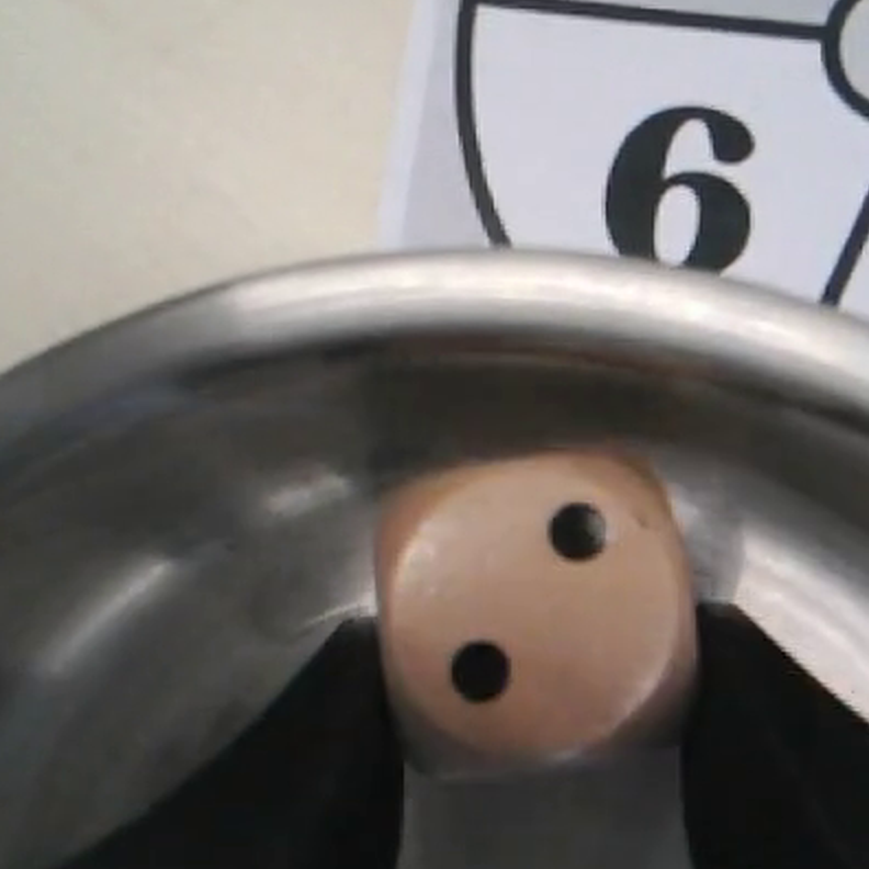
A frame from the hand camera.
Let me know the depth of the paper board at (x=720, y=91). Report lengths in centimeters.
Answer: 14.4 cm.
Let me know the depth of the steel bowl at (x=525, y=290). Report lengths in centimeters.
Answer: 10.3 cm.
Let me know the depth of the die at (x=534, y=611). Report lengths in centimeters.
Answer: 10.6 cm.
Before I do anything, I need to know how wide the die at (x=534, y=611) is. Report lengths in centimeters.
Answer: 3.1 cm.
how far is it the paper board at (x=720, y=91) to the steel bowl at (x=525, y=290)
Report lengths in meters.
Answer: 0.059 m.
